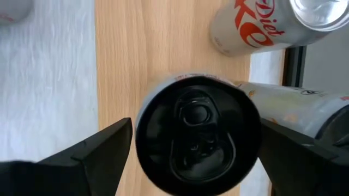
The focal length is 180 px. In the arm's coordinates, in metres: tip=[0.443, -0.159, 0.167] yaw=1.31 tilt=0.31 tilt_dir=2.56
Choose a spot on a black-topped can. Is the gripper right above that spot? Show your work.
Black-topped can: pixel (196, 130)
Going straight down, the gripper lands at: (190, 128)
Gap right in the picture ≈ -0.002 m
Gap up in the picture ≈ 0.005 m
Picture right, in the arm's axes = (cos(yaw), sin(yaw)) = (cos(1.31), sin(1.31)) = (0.258, 0.966)
Picture up, in the arm's axes = (-sin(yaw), cos(yaw)) = (-0.966, 0.258)
Move = gap right × picture right + gap up × picture up = -0.002 × (0.258, 0.966) + 0.005 × (-0.966, 0.258) = (-0.005, -0.001) m
New position = tip + move = (0.443, -0.159) + (-0.005, -0.001) = (0.438, -0.160) m
Length of the move = √((-0.005)² + (-0.001)²) = 0.005 m
Lined up (within 0.02 m)? 0.005 < 0.02, so yes
